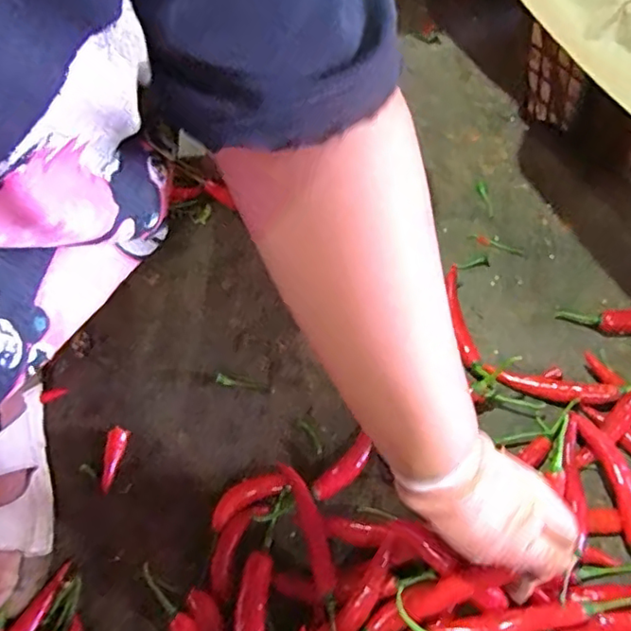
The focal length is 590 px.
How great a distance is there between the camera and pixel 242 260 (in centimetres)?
65.6

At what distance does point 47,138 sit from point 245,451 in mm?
399

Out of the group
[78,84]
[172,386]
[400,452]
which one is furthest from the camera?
[172,386]

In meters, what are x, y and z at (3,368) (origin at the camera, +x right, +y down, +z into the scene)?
(-0.130, 0.022, 0.257)

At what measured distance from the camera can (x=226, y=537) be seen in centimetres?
49.0

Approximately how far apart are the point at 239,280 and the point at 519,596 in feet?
1.342

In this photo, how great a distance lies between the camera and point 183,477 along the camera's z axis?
1.772 feet

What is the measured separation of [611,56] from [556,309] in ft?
0.767

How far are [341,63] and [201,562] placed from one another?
406mm

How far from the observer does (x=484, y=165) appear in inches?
27.62

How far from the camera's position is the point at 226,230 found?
683mm

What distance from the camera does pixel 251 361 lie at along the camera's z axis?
585mm

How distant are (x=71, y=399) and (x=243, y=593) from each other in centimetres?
27.2

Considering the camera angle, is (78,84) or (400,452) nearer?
(78,84)

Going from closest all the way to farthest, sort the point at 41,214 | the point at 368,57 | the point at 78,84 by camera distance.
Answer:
the point at 78,84 < the point at 41,214 < the point at 368,57

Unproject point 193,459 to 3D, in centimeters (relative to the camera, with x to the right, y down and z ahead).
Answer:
(-11.2, 13.3, 54.9)

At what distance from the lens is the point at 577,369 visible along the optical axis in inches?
21.64

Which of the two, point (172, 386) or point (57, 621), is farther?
point (172, 386)

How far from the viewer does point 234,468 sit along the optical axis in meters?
0.537

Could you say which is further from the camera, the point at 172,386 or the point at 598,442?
the point at 172,386

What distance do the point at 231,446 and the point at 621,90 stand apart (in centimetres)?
44.6

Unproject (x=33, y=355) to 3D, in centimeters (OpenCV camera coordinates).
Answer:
(-12.6, 1.8, 27.5)

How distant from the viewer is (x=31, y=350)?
27.3 cm
